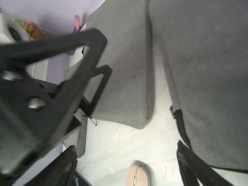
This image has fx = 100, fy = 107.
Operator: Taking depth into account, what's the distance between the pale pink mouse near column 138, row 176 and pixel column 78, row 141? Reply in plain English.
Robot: Approximately 29.9 cm.
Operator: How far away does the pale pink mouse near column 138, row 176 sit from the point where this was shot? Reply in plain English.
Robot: The camera is 22.2 cm from the pale pink mouse near column 138, row 176.
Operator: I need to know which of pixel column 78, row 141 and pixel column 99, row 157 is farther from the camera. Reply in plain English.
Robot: Pixel column 78, row 141, by depth.
